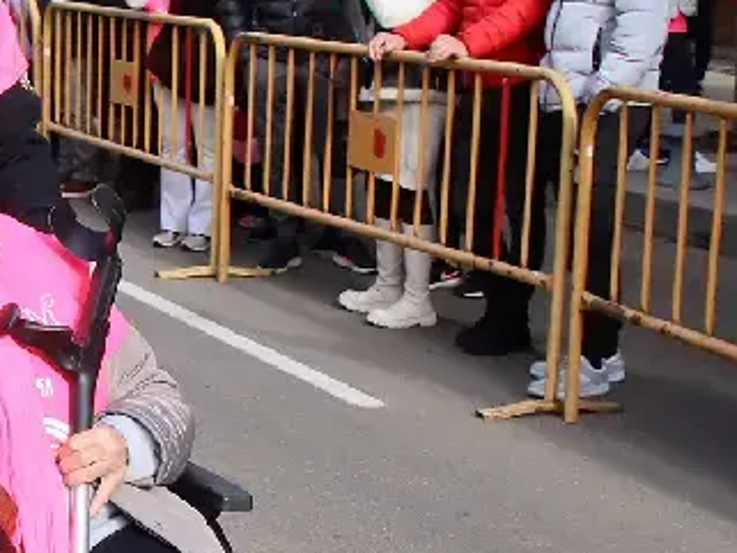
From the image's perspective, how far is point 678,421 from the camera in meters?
7.72

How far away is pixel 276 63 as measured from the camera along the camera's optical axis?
9.98 meters

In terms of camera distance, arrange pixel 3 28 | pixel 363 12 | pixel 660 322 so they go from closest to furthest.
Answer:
pixel 3 28 → pixel 660 322 → pixel 363 12

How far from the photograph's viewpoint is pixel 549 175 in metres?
8.31

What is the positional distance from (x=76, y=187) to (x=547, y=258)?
477 centimetres

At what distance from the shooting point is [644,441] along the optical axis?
292 inches

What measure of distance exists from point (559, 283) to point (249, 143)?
2797mm

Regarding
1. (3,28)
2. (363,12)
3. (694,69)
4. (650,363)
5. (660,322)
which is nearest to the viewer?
(3,28)

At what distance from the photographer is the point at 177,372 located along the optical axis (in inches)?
324

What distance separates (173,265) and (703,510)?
466 centimetres

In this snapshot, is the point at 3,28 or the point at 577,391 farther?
the point at 577,391

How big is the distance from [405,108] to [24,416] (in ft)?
19.2

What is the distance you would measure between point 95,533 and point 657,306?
6317 mm

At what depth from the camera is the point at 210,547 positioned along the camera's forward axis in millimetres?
3344

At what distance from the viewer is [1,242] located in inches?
135

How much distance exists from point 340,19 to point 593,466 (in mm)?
3905

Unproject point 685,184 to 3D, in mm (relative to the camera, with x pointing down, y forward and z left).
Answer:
(-312, 7656, -1074)

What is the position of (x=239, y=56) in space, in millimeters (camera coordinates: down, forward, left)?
(-1016, 10231, 594)

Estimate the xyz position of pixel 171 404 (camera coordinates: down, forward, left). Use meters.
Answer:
(0.20, 3.38, 0.30)

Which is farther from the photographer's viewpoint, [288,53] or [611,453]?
[288,53]

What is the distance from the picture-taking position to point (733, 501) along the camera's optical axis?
6.71 meters

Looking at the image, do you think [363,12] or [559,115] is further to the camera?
[363,12]

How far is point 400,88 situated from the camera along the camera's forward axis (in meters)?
8.86
